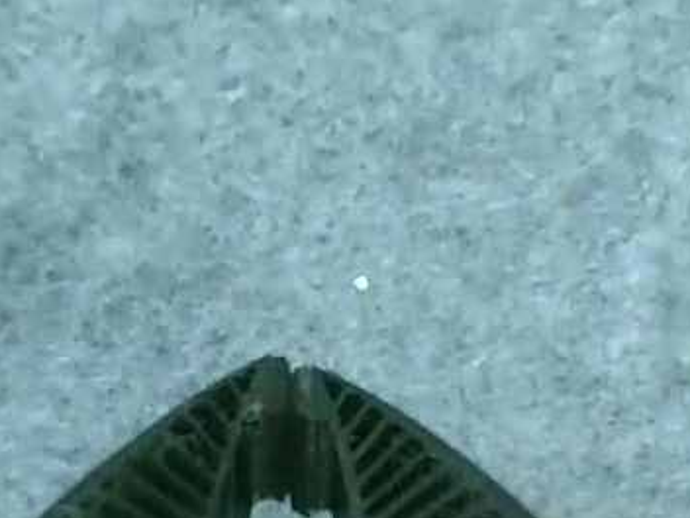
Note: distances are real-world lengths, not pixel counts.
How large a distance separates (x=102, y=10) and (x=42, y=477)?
2.89 inches

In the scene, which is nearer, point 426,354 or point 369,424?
point 369,424

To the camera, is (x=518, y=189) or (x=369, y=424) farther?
(x=518, y=189)

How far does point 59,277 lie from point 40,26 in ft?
0.124

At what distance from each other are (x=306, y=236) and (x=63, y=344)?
0.041 m

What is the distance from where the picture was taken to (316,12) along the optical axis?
13.1 cm

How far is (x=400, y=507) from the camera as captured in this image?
0.099 metres

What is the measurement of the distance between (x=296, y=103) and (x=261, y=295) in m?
0.030

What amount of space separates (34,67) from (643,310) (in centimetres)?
10.1

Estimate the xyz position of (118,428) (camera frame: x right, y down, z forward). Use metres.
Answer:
(-0.036, 0.027, 0.142)

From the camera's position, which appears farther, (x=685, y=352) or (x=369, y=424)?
(x=685, y=352)

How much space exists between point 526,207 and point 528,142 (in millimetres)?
10

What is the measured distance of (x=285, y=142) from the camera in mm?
134

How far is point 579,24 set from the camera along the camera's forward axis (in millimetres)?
132

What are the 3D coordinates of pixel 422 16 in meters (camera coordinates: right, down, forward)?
(0.012, -0.036, 0.131)

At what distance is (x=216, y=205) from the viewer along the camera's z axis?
0.446 feet

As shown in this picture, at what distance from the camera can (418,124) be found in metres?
0.134

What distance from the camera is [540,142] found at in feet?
0.444

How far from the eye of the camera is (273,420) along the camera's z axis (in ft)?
0.379

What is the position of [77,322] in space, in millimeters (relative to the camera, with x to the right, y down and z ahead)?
(-41, 10, 139)

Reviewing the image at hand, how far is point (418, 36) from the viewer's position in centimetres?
13.2
